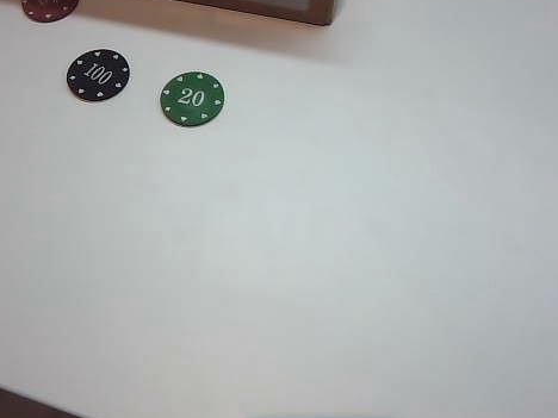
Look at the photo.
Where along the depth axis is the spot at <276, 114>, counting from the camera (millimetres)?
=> Somewhere near 322 millimetres.
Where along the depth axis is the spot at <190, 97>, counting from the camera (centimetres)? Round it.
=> It's about 33 centimetres away.
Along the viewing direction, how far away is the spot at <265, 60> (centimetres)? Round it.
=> Maybe 34 centimetres.
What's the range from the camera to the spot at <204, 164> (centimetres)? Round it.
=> The depth is 31 centimetres.
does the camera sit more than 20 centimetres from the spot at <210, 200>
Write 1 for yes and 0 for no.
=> 1
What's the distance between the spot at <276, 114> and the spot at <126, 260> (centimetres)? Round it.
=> Straight line: 12 centimetres.
